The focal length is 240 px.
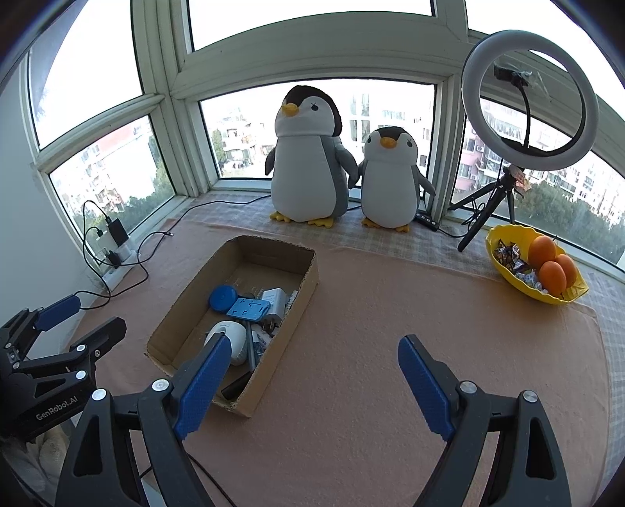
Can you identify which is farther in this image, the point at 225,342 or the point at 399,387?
the point at 399,387

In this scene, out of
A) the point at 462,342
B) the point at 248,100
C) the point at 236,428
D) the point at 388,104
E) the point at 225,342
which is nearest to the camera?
the point at 225,342

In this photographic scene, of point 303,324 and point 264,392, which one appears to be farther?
point 303,324

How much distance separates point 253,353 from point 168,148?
67.4 cm

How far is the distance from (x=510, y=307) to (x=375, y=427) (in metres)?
0.317

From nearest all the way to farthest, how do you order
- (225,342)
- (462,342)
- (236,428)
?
(225,342), (236,428), (462,342)

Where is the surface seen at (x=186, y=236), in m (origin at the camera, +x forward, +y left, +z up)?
(0.552, 0.323, 0.086)

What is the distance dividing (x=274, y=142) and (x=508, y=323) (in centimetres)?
68.4

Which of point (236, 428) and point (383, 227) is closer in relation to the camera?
point (236, 428)

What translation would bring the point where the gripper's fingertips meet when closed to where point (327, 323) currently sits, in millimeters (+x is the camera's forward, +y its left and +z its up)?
(221, -19, -43)

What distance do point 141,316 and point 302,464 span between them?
0.392 metres

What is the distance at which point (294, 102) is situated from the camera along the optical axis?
1.252 ft

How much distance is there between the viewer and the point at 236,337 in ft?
0.946

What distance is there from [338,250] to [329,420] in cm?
30.5

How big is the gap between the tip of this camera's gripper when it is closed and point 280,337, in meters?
0.174

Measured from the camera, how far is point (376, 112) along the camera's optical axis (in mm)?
433

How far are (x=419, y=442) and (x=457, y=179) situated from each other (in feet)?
1.725

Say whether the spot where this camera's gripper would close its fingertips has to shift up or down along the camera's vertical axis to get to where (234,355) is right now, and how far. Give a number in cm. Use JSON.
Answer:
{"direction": "down", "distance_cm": 7.1}

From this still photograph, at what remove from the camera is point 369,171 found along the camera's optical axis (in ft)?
1.428

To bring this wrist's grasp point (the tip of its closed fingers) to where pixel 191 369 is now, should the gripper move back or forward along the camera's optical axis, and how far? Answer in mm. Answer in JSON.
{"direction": "back", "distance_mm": 50}

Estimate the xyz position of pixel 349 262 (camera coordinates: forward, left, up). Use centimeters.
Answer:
(43.6, -6.5, 1.4)

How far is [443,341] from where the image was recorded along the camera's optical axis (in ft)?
0.999

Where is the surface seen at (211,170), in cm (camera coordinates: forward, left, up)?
(69.1, 33.4, 32.8)

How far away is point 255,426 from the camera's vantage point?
0.249 metres

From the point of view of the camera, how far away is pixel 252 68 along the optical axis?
1.248 ft

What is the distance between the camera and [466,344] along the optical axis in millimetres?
295

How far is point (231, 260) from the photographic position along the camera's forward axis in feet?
1.393
